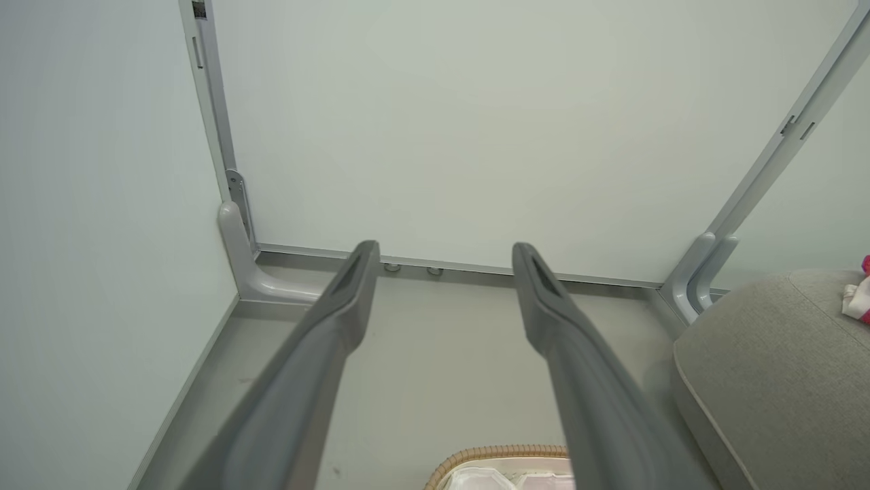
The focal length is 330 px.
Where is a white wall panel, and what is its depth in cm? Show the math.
Pixel: (441, 135)
Edge pixels: (234, 141), (768, 141)
Apparent size = 768 - 234 = 534 px
True size: about 97.7 cm
Depth = focal length * true size / apparent size = 330 * 97.7 / 534 = 60.4 cm
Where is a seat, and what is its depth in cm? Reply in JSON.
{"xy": [760, 361], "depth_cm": 42.7}
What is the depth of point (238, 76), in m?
0.491
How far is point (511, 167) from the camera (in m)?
0.606
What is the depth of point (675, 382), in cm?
56.3
